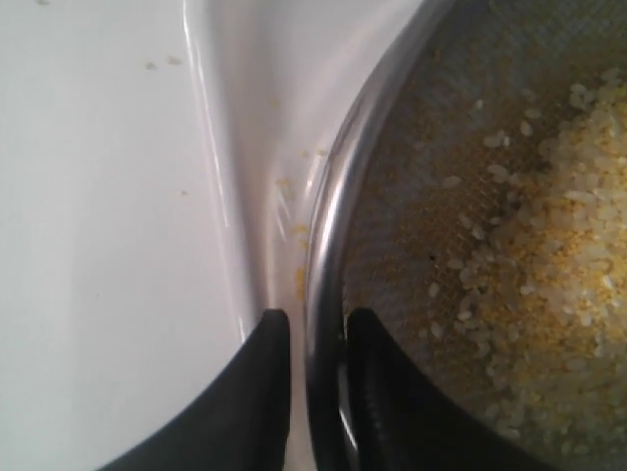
Query: How far away from the viewer does point (487, 376) sit in inches? No need to be exact.
Result: 5
Query: Judging from the image, how far is point (487, 376) from the white tray at (251, 115) in inches? No need to be exact.
Result: 4
Query: How far from point (147, 249) is point (85, 184) in inches? No need to be exact.
Result: 1
